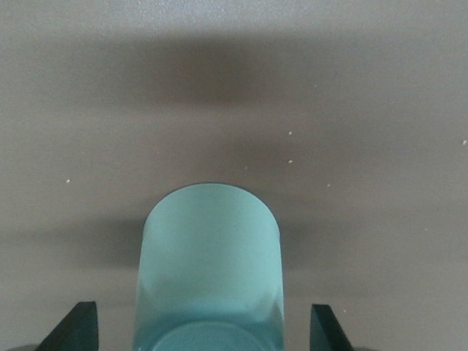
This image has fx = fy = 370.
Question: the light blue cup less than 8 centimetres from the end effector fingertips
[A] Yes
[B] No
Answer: [A] Yes

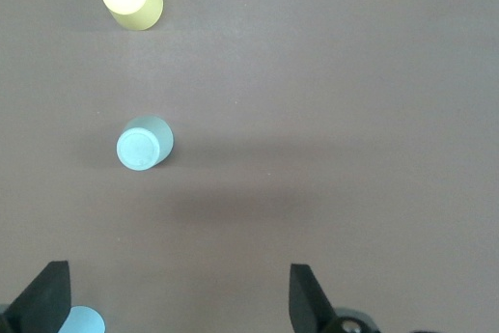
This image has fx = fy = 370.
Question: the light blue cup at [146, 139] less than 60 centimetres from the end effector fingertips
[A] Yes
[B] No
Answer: [A] Yes

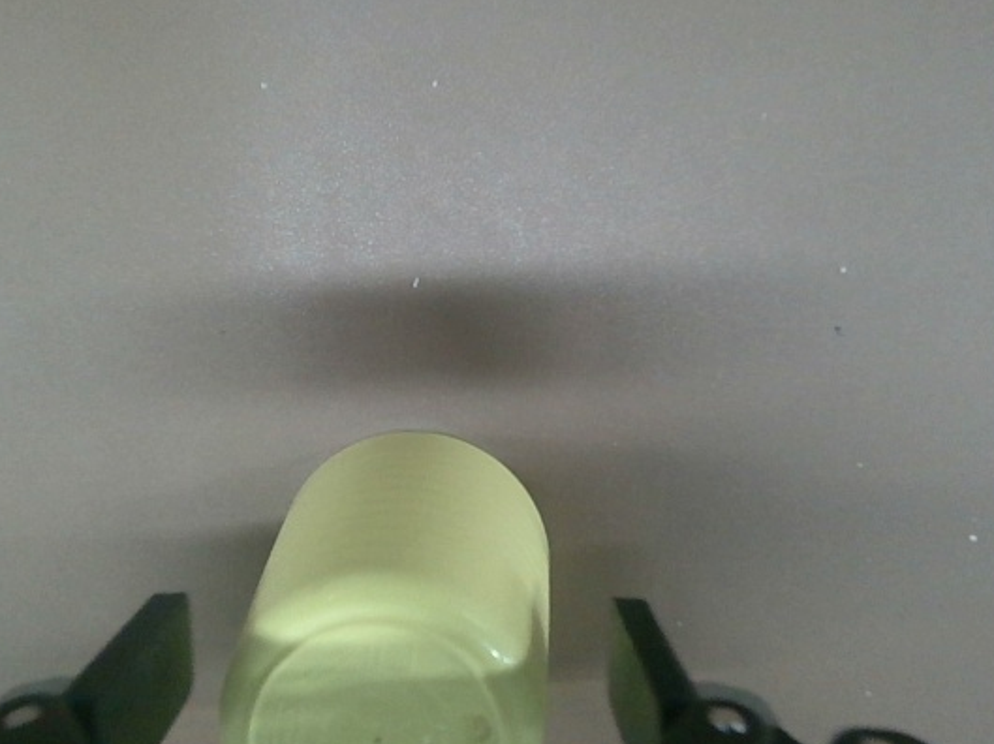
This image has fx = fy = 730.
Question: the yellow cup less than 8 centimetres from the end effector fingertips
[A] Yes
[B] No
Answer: [A] Yes

